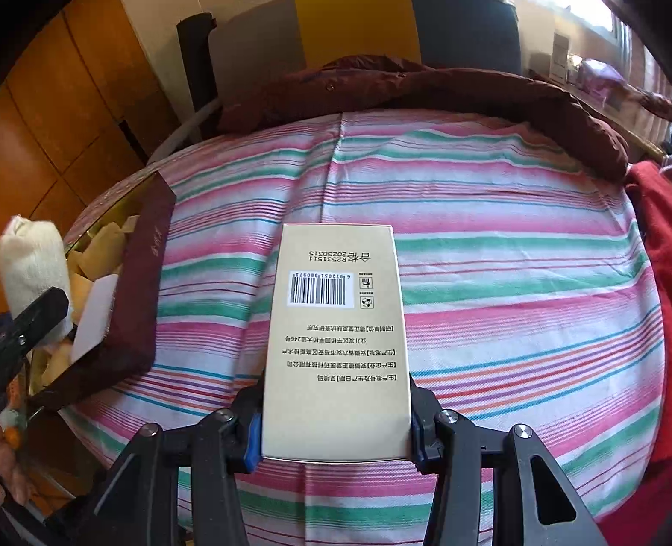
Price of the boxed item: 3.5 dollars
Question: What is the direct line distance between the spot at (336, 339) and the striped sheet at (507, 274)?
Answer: Around 14.8 cm, point to point.

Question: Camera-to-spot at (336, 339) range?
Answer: That's 8.7 cm.

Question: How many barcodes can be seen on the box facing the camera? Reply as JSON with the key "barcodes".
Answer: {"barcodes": 1}

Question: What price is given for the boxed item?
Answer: 3.5 dollars

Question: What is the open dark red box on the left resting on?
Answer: The striped cloth

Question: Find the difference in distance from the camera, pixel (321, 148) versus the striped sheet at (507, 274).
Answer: Looks like 13.6 cm.

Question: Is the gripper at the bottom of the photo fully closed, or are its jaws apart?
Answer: Its jaws are apart, with a box between them.

